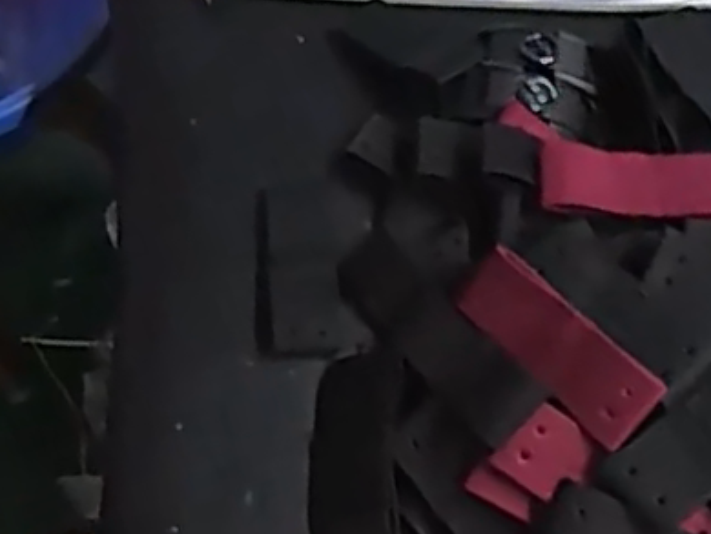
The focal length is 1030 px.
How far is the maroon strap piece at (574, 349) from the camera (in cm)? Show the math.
Edges: (474, 274), (643, 423)
Physical span ≈ 7.0 cm
Span in the image = √((643 - 474)² + (423 - 274)²) = 225 px
Depth = focal length · physical span / span in the image = 1030 · 7.0 / 225 = 32.0 cm
